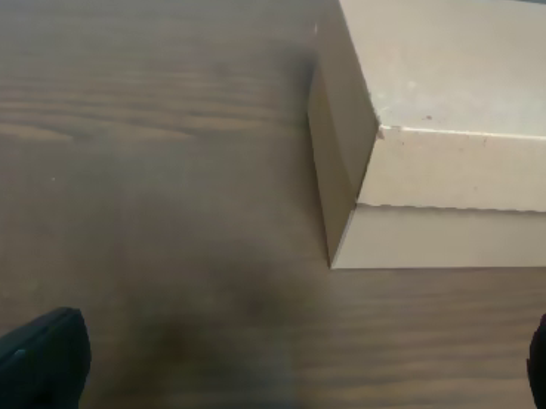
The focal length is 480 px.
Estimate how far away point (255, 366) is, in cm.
21.9
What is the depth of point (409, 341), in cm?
23.9
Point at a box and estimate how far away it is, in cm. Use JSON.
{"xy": [526, 144], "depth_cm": 19.5}
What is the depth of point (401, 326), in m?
0.245
